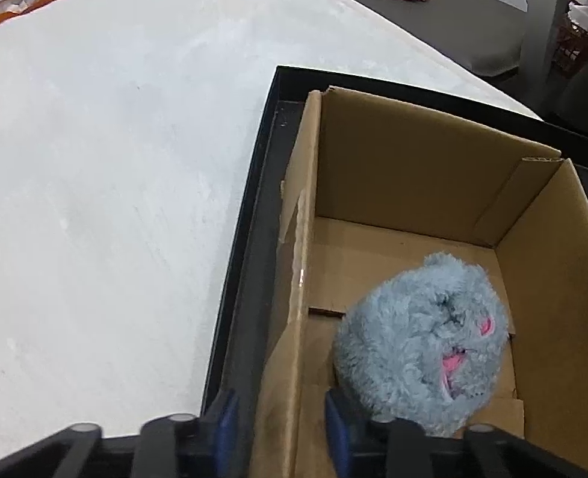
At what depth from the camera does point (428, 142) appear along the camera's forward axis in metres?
0.23

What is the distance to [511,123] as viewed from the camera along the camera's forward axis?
0.36 meters

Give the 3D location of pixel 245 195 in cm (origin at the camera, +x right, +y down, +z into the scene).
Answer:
(-2.9, -2.6, 26.5)

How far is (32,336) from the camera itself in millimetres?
220

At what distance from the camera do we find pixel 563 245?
0.21 meters

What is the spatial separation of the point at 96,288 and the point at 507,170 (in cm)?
25.1

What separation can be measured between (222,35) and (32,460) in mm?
458

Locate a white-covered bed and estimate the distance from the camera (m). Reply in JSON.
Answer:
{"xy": [18, 222], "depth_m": 0.270}

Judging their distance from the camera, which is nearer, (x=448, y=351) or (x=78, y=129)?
(x=448, y=351)

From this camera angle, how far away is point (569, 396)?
0.596 feet

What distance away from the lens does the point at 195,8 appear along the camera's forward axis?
486 mm

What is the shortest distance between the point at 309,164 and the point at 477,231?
0.518 ft

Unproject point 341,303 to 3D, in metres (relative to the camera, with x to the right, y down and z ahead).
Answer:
(0.026, 0.035, 0.244)

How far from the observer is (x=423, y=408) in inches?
6.33

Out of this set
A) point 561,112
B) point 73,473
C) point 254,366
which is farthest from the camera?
point 561,112

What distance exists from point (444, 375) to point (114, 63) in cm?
40.7

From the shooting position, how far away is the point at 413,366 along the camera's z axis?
0.17m

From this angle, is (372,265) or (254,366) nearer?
(254,366)

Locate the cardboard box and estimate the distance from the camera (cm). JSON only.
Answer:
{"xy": [410, 156], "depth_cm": 24.0}
